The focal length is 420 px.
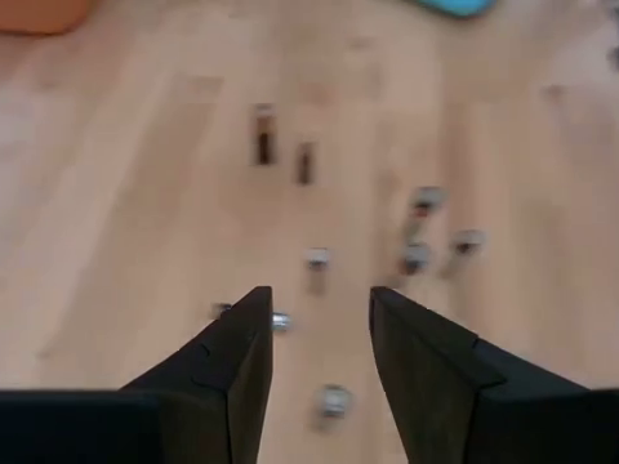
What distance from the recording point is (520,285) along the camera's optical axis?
0.274 meters

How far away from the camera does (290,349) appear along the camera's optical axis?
24.3 centimetres

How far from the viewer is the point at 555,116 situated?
35.9cm

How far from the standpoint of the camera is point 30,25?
1.218ft

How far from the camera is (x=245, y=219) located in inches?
11.36

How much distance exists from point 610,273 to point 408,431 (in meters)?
0.267

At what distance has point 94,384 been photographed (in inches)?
8.88

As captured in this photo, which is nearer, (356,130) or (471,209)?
(471,209)

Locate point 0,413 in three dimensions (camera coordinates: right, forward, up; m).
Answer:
(-0.026, 0.033, -0.015)

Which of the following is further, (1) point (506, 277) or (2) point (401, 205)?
(2) point (401, 205)

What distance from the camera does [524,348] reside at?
25.2 centimetres

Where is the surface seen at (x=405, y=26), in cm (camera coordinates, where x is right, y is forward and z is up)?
(9.4, 41.8, 20.3)

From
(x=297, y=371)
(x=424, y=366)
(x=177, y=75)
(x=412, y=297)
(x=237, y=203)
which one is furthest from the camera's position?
(x=177, y=75)

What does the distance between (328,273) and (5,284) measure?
0.206 m

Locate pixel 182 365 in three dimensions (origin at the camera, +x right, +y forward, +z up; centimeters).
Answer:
(-2.0, 6.3, -2.1)

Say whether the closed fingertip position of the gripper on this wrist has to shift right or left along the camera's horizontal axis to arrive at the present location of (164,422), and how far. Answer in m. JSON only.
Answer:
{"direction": "left", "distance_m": 0.016}

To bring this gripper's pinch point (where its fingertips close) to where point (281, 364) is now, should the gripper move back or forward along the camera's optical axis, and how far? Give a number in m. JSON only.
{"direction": "forward", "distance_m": 0.129}

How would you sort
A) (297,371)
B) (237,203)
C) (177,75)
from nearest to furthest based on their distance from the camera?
(297,371), (237,203), (177,75)

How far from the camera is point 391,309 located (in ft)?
0.297

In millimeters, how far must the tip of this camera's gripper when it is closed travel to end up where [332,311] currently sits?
151

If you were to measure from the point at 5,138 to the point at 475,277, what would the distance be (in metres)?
0.365

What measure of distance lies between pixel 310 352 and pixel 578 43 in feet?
1.312

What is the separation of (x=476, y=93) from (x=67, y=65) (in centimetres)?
36.5

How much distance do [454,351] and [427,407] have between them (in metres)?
0.013

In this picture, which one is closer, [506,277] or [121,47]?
[506,277]

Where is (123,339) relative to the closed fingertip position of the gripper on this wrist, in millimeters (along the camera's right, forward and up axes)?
(-114, 130, -43)

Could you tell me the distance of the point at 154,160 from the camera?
0.312m
